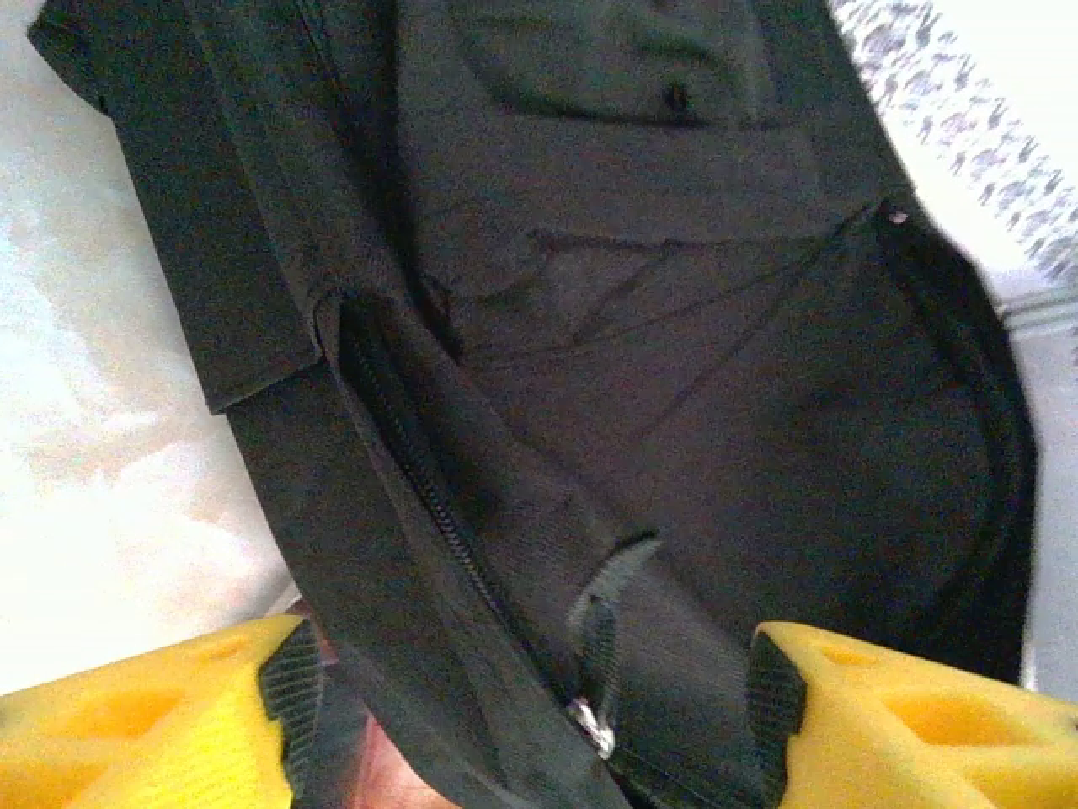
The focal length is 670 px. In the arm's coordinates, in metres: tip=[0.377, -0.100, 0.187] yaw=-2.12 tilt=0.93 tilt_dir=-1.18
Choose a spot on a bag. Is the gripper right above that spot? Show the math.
Bag: pixel (480, 433)
Spot straight below the gripper: (222, 607)
Error right in the image ≈ 0.019 m
Error up in the image ≈ 0.041 m
Image right, in the arm's axes = (cos(yaw), sin(yaw)) = (cos(-2.12), sin(-2.12)) = (-0.522, -0.853)
Image up, in the arm's axes = (-sin(yaw), cos(yaw)) = (0.853, -0.522)
Move = error right · image right + error up · image up = 0.019 · (-0.522, -0.853) + 0.041 · (0.853, -0.522) = (0.025, -0.038) m
New position = tip + move = (0.377, -0.100) + (0.025, -0.038) = (0.402, -0.138) m
Length of the move = √(0.025² + (-0.038)²) = 0.045 m
Lined up (within 0.02 m)? 0.045 ≥ 0.02, so no
